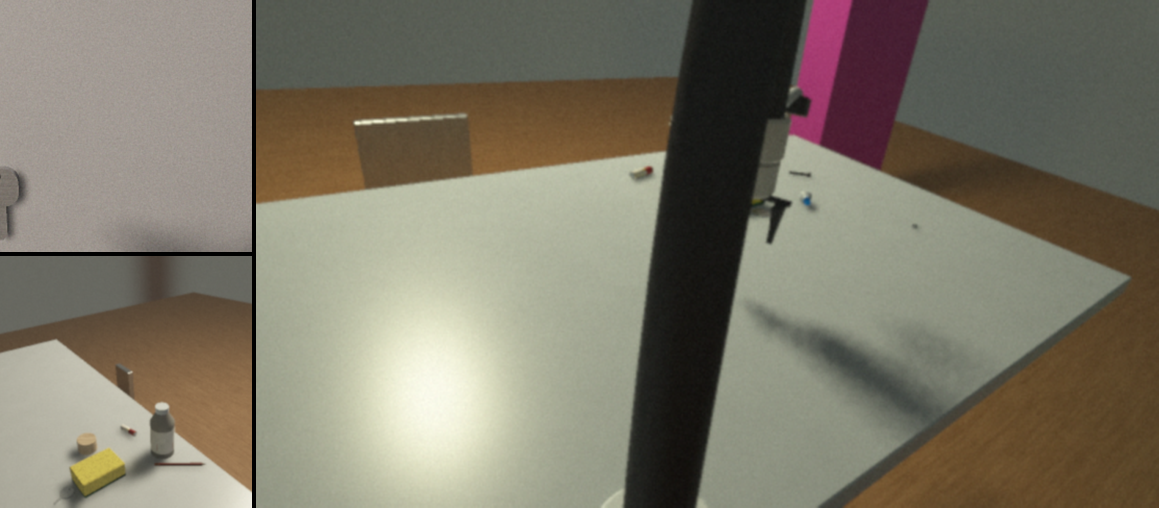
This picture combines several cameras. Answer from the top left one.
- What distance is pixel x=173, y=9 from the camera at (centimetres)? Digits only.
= 19.6
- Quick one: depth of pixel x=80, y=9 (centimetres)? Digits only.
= 19.3
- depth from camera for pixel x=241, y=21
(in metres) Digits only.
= 0.201
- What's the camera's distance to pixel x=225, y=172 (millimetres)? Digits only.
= 225
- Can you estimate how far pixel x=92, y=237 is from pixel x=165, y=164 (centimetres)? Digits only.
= 5.5
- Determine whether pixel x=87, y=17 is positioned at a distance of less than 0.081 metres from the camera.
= No
